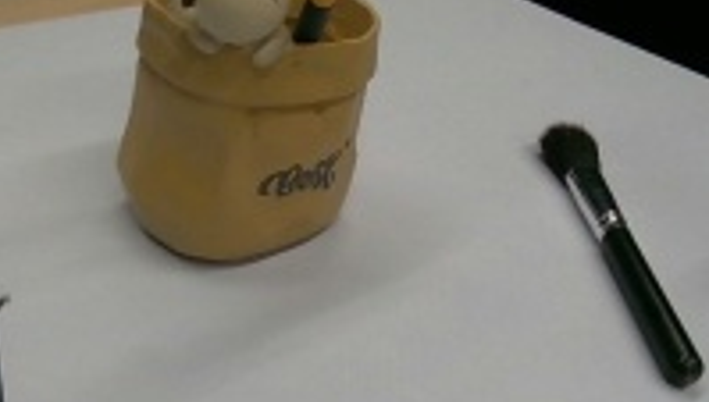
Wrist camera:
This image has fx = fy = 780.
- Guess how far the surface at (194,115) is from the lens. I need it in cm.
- 23.5 centimetres.
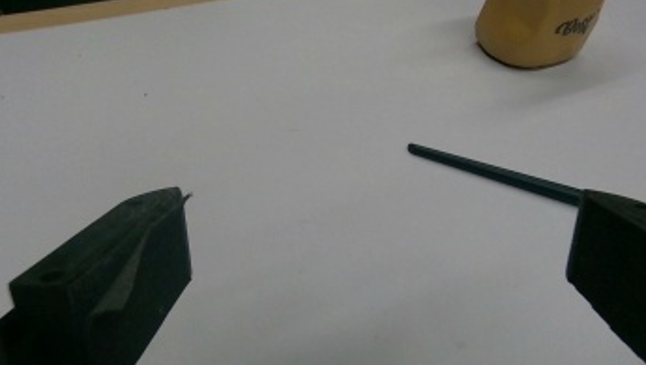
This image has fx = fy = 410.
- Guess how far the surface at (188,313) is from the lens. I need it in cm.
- 16.3 centimetres.
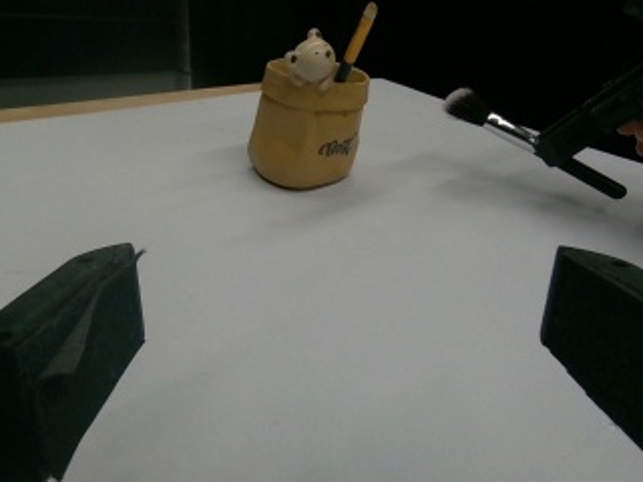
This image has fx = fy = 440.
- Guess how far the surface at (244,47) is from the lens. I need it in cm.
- 192.7 centimetres.
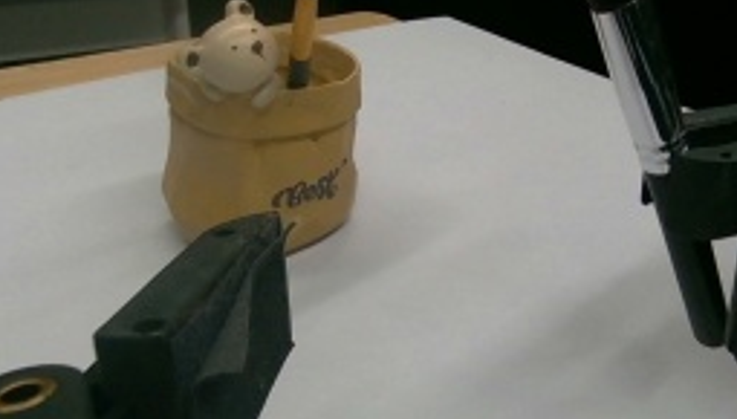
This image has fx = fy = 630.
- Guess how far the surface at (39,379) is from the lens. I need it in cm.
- 6.9 centimetres.
